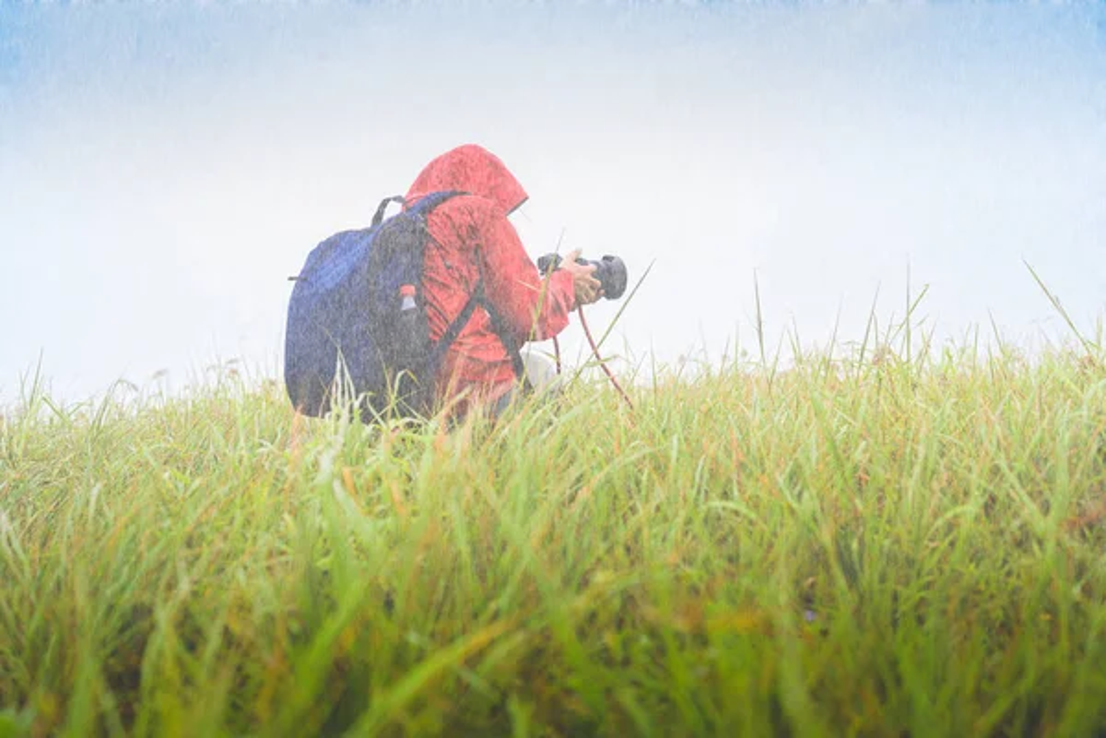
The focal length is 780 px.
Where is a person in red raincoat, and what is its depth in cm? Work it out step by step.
Pixel: (500, 272)
Edges: (467, 144), (505, 397)
Apparent size = √((505 − 467)² + (397 − 144)²) = 256 px
Actual size ≈ 50.9 cm
Depth = focal length × actual size / apparent size = 780 × 50.9 / 256 = 155.1 cm
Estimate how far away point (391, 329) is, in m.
1.442
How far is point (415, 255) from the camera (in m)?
1.444
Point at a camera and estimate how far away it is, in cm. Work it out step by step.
Pixel: (603, 272)
Edges: (539, 259), (625, 279)
Apparent size = √((625 − 539)² + (279 − 259)²) = 88 px
Actual size ≈ 20.9 cm
Depth = focal length × actual size / apparent size = 780 × 20.9 / 88 = 185.2 cm
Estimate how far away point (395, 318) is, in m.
1.433
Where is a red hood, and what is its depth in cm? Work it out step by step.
Pixel: (470, 178)
Edges: (423, 170), (520, 185)
Apparent size = √((520 − 423)² + (185 − 170)²) = 98 px
Actual size ≈ 22.2 cm
Depth = focal length × actual size / apparent size = 780 × 22.2 / 98 = 176.7 cm
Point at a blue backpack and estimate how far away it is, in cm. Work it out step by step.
Pixel: (371, 320)
Edges: (319, 416), (430, 194)
Apparent size = √((430 − 319)² + (416 − 194)²) = 248 px
Actual size ≈ 46.7 cm
Depth = focal length × actual size / apparent size = 780 × 46.7 / 248 = 146.9 cm
